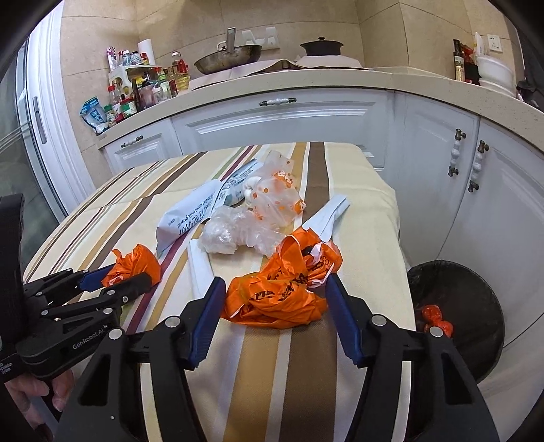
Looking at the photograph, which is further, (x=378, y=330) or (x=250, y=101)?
(x=250, y=101)

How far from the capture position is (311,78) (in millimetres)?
518

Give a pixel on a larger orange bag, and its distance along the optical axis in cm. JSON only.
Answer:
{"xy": [282, 289], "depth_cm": 10.8}

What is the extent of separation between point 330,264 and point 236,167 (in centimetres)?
29.4

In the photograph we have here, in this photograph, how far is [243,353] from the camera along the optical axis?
0.117 m

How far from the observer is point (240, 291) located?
113 mm

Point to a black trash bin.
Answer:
(458, 305)

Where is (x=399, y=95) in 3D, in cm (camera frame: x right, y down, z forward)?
(41.9, -44.9, 50.2)

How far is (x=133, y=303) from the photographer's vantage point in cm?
15.6

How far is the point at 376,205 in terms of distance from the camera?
21.4 cm

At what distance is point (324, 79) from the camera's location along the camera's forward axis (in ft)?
1.694

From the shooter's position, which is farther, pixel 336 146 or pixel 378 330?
pixel 336 146

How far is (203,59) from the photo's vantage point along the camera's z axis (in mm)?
625

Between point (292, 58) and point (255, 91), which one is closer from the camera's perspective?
point (255, 91)

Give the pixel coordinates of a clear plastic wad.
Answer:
(237, 233)

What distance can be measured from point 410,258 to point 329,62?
797 mm

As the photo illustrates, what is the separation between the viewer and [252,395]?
0.308ft

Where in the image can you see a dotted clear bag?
(276,194)

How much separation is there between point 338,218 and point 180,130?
2.281 feet

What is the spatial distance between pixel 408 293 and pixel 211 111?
2.381 ft

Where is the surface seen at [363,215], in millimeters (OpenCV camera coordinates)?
(92, -13, 204)
